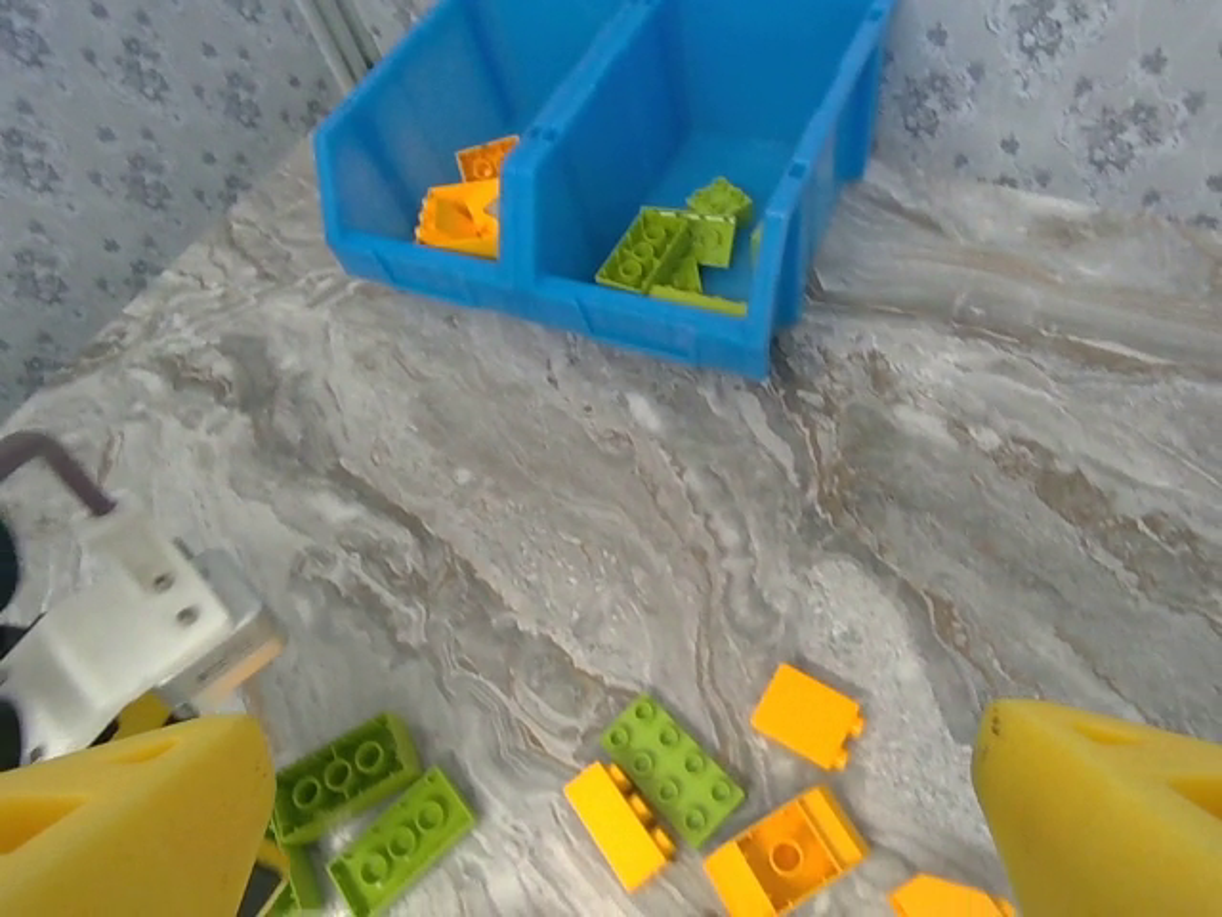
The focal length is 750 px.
Input: teleop here, will the orange lego seen at (808, 717) fit between the pads at 5.6 cm open?
[1] Yes
[2] No
Output: [1]
Input: What distance separates the green lego seen at (371, 763) from the green brick seen at (680, 782)?
[1] 3.8 cm
[2] 14.6 cm
[3] 7.5 cm
Output: [2]
Input: Is the bright blue bin nearer the camera than the orange lego seen at (808, 717), or is it the reverse?
[1] the bright blue bin
[2] the orange lego
Output: [2]
Input: How far does the green brick seen at (680, 782) lie from the point of view of this shot?
[1] 80.7 cm
[2] 51.3 cm
[3] 127.1 cm
[4] 32.6 cm
Output: [4]
Input: How long would a straight line from the bright blue bin seen at (638, 100) to the orange lego seen at (808, 717) be?
[1] 163.5 cm
[2] 38.6 cm
[3] 18.8 cm
[4] 79.5 cm
Output: [2]
